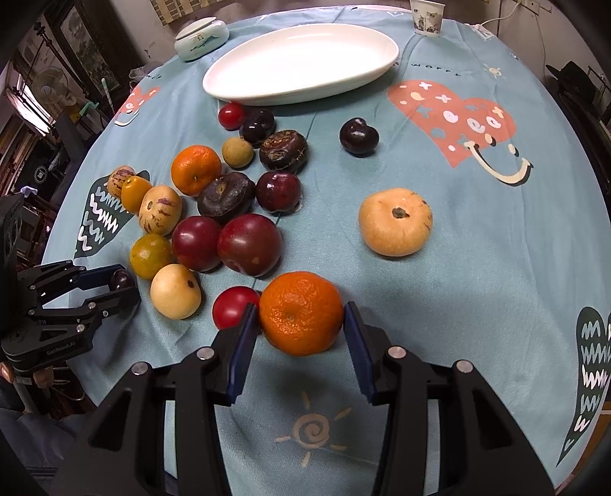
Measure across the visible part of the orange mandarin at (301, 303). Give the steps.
Real size ≈ 4.3 cm
Edges: (301, 271), (301, 356)
Apparent size = 356 − 271 = 85 px
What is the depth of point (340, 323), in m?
0.112
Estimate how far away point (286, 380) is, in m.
0.128
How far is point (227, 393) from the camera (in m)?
0.063
